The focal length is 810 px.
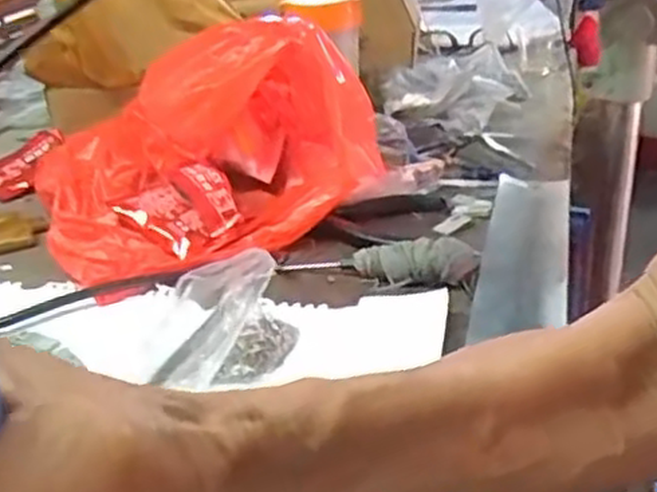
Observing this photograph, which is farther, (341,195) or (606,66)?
(606,66)

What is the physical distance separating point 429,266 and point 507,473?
0.27 metres

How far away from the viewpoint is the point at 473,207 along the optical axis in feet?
2.05

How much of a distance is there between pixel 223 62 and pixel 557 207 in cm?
27.0

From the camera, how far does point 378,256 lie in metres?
0.52

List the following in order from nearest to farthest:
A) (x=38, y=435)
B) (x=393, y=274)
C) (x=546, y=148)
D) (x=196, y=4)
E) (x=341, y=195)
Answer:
(x=38, y=435)
(x=393, y=274)
(x=341, y=195)
(x=546, y=148)
(x=196, y=4)

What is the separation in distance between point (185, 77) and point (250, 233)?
0.474ft

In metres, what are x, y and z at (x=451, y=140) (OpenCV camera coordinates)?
(0.109, -0.094, 0.730)

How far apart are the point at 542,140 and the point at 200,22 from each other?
1.223 feet

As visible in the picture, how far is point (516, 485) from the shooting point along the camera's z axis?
25.3cm

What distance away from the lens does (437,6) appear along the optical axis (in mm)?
1400

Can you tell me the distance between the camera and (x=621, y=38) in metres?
0.80

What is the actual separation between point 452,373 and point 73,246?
14.91 inches

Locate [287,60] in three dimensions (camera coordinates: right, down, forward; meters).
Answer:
(-0.030, -0.136, 0.592)

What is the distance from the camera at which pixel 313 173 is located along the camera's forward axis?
0.65 meters

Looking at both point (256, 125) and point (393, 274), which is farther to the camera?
point (256, 125)

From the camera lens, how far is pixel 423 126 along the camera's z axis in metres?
0.77

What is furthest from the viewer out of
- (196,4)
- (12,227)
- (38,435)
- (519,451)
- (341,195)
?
(196,4)

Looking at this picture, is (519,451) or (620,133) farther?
(620,133)

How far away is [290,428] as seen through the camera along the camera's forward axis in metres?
0.19

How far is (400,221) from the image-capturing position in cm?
62.2

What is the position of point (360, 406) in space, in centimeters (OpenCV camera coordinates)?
(0.8, 4.2, 21.3)

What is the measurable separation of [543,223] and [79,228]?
0.33 m
